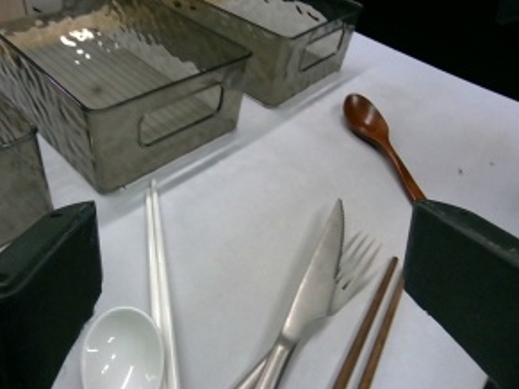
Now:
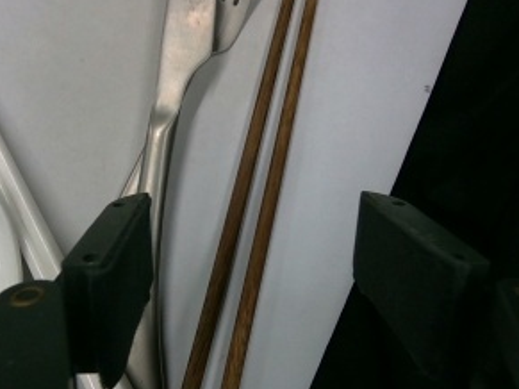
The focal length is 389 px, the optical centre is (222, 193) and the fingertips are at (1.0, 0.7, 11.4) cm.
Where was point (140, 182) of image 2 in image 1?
[257, 381]
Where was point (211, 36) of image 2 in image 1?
[327, 302]
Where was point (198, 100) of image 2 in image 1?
[306, 341]
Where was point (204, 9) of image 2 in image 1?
[326, 285]
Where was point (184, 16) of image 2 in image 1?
[314, 285]
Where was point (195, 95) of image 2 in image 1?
[306, 336]
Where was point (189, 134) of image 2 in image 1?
[295, 361]
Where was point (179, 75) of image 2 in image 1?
[301, 318]
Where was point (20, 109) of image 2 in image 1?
[186, 298]
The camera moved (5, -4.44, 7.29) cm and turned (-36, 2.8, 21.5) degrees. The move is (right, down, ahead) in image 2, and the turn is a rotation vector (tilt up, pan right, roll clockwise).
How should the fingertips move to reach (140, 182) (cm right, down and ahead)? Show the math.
Same point in image 1: (257, 381)
Lens distortion: small
Without the rotation = (257, 381) rotated by (36, -2.8, -21.5) degrees = (252, 108)
Parallax in x = 252 - 140 = 112 px
Pixels from centre = 252 - 222 = 30 px
Depth = (focal length * move right - pixels from centre * move ahead) / parallax = (389 * 5 - 30 * 7.29) / 112 = (1945 - 218.7) / 112 = 1726.3 / 112 = 15.4 cm
Right of the camera = (x - centre x) * depth / focal length = (140 - 222) * 15.4 / 389 = -3.2 cm
Down from the camera = (y - centre y) * depth / focal length = (182 - 193) * 15.4 / 389 = -0.4 cm
From the fingertips = (right, down, depth) - fingertips = (-3.2, -0.4, 15.4) - (1.0, 0.7, 11.4) = (-4.2, -1.1, 4.0) cm
Between the fingers? no
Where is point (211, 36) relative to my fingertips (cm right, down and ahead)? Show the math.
Same point in image 1: (327, 302)
Lens distortion: small
Without the rotation = (327, 302) rotated by (36, -2.8, -21.5) degrees = (298, 9)
Parallax in x = 298 - 211 = 87 px
Pixels from centre = 298 - 222 = 76 px
Depth = (focal length * move right - pixels from centre * move ahead) / parallax = (389 * 5 - 76 * 7.29) / 87 = (1945 - 554.04) / 87 = 1390.96 / 87 = 16.0 cm
Right of the camera = (x - centre x) * depth / focal length = (211 - 222) * 16.0 / 389 = -0.5 cm
Down from the camera = (y - centre y) * depth / focal length = (36 - 193) * 16.0 / 389 = -6.5 cm
From the fingertips = (right, down, depth) - fingertips = (-0.5, -6.5, 16.0) - (1.0, 0.7, 11.4) = (-1.5, -7.2, 4.6) cm
Between the fingers? no
